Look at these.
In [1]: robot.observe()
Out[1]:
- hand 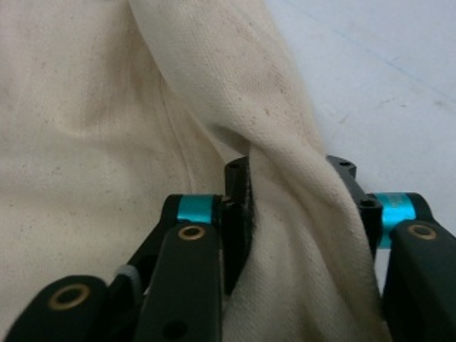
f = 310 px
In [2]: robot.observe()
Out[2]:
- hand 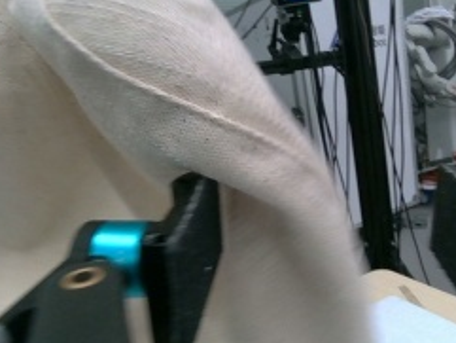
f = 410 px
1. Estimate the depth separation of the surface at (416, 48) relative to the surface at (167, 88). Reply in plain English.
My estimate is 243.2 cm.
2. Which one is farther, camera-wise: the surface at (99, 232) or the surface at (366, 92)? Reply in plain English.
The surface at (366, 92) is more distant.
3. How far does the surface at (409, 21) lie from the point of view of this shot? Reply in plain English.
I'd say 264.9 cm.
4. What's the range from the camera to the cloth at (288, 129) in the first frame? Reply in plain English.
Its depth is about 9.1 cm.
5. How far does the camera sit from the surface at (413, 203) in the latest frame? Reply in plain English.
Approximately 242.7 cm.
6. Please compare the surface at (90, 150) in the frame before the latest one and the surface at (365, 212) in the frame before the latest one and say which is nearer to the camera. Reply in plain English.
That's the surface at (365, 212) in the frame before the latest one.
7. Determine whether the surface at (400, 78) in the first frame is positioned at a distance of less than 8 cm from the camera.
no
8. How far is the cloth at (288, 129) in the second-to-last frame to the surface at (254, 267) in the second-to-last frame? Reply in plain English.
Estimated: 4.1 cm.
